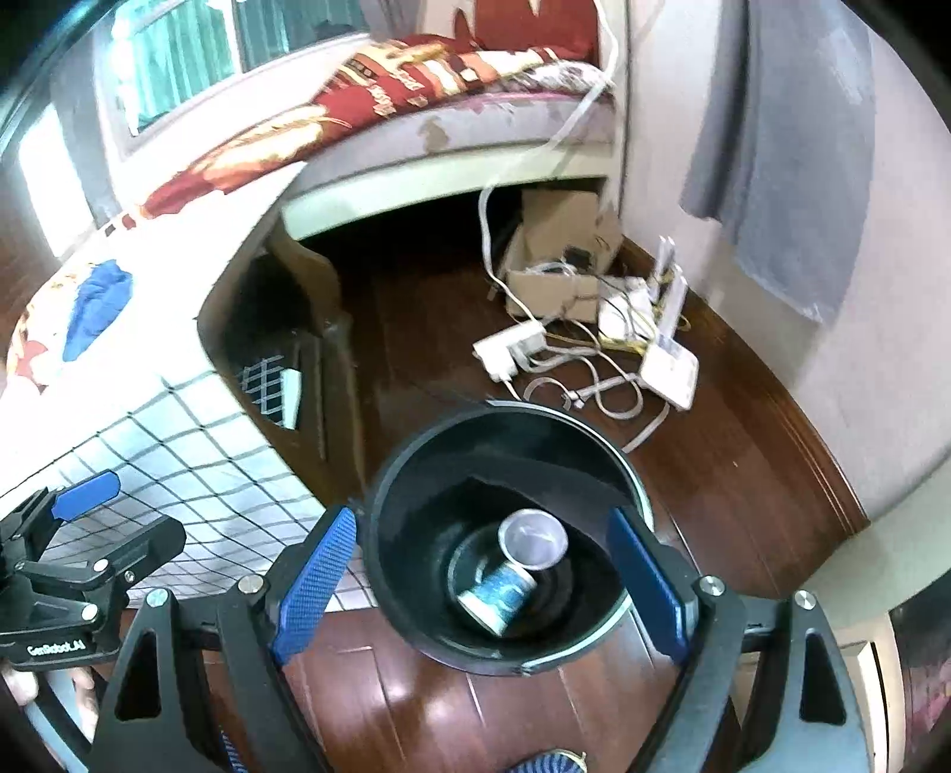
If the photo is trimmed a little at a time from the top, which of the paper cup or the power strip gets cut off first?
The power strip.

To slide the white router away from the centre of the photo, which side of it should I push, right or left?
Left.

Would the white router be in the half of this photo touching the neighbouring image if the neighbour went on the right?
Yes.

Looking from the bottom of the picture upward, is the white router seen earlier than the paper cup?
No.

